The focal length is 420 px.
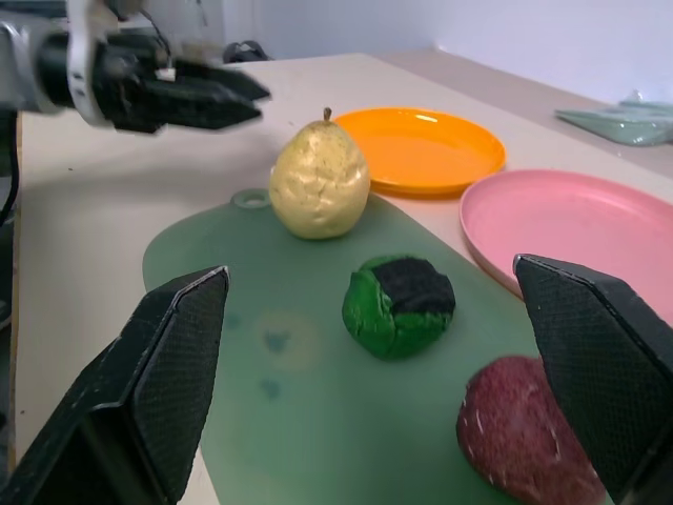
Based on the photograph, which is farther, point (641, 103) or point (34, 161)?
point (641, 103)

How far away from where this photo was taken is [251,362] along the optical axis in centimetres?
23.2

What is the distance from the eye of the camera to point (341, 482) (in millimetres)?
183

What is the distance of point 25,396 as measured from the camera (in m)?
0.21

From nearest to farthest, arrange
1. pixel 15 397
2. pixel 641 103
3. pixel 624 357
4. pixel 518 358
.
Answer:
pixel 624 357 < pixel 518 358 < pixel 15 397 < pixel 641 103

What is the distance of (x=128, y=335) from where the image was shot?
0.214ft

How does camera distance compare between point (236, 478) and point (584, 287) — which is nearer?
point (584, 287)

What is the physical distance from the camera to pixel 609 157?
0.48m

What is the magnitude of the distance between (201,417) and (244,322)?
0.18 m

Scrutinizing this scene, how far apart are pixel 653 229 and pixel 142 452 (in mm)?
407

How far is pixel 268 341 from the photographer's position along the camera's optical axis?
0.24 meters

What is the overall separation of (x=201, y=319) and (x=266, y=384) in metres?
0.15

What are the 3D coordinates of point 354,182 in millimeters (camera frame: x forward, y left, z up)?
(283, -16, 47)

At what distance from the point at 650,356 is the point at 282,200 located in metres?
0.24

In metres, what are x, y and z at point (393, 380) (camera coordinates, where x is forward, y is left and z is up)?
(0.227, -0.034, -0.070)

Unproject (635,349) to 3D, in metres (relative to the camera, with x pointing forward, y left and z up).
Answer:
(0.063, -0.046, -0.015)

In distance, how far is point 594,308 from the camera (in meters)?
0.07

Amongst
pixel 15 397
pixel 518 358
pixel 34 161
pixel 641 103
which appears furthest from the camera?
pixel 641 103

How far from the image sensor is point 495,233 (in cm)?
33.4

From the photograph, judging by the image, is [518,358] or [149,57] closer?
[518,358]

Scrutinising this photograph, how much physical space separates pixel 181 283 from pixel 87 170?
0.39 m

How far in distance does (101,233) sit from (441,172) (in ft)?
1.02

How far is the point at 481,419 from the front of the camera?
0.16 m
